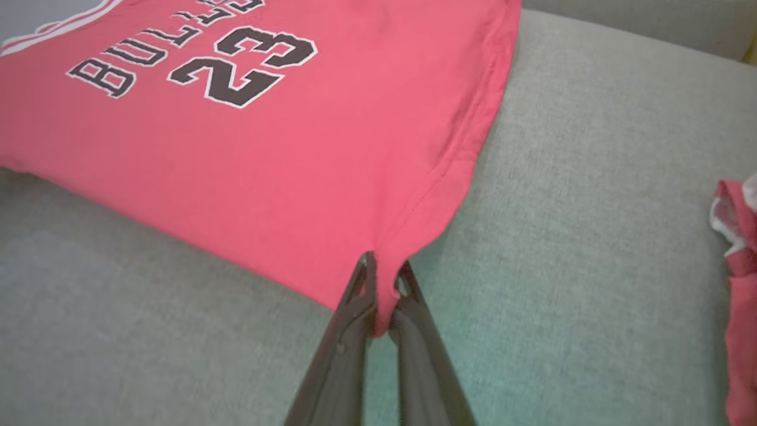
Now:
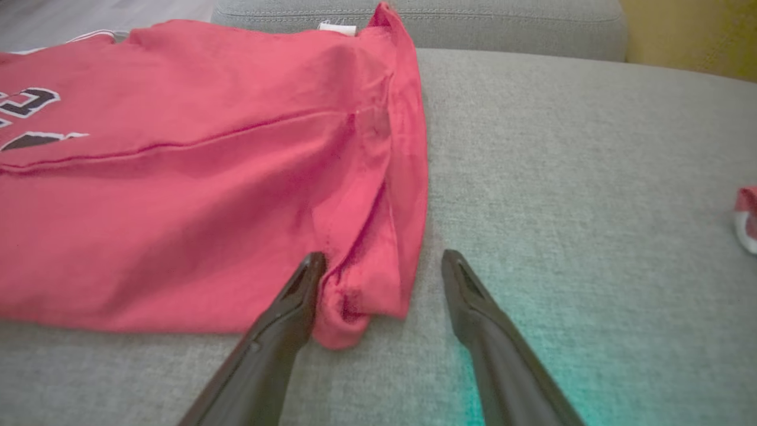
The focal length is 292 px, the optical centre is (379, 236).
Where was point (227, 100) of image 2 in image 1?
[368, 43]
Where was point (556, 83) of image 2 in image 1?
[631, 67]
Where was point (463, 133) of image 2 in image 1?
[531, 97]
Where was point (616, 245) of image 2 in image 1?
[607, 196]
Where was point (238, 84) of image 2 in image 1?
[375, 31]
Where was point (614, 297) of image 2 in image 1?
[588, 225]
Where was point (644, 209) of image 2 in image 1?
[643, 179]
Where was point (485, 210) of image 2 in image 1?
[525, 154]
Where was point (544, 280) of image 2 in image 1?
[546, 204]
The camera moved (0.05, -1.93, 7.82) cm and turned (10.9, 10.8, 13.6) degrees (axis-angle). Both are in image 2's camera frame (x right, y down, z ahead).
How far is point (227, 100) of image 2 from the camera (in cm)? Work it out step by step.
Same point in image 1: (368, 43)
Lens distortion: small
With the camera's turn undone = (368, 43) rotated by (-10.9, -10.8, -13.6) degrees = (279, 122)
Shift in x = 279 - 227 = 52 px
Pixels from centre = 279 - 379 = -100 px
Depth = (focal length * move right - pixels from centre * move ahead) / shift = (292 * 0.05 - (-100) * 7.82) / 52 = (14.6 - (-782)) / 52 = 796.6 / 52 = 15.3 cm
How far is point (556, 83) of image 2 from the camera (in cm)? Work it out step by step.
Same point in image 1: (631, 67)
Lens distortion: too large to triangulate
Depth ~ 18.6 cm
